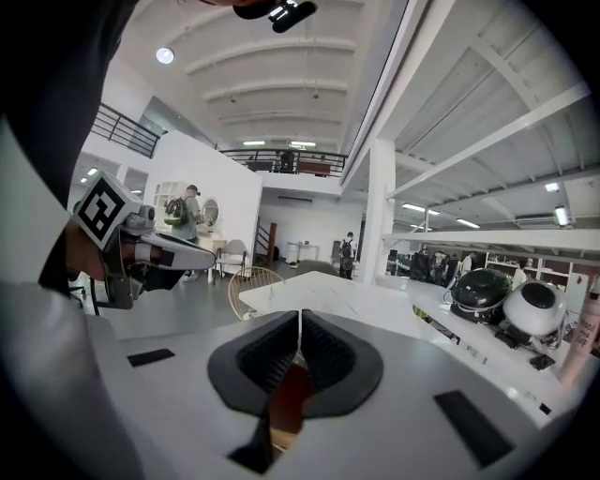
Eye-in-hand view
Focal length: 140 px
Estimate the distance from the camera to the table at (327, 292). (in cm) 70
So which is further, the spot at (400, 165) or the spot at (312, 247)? spot at (312, 247)
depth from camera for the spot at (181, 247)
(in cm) 14
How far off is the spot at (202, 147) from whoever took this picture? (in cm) 234
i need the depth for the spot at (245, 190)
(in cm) 245
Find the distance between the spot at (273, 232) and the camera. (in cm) 388
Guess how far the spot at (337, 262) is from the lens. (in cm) 469
